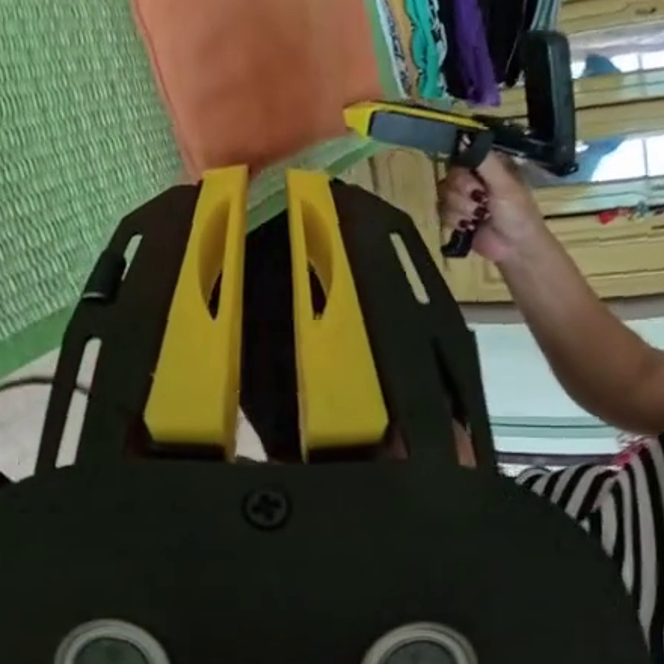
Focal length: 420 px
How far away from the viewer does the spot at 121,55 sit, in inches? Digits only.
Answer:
7.8
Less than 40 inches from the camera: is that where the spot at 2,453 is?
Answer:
yes
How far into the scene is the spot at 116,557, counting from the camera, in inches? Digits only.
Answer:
2.0
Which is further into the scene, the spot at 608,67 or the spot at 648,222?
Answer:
spot at 648,222
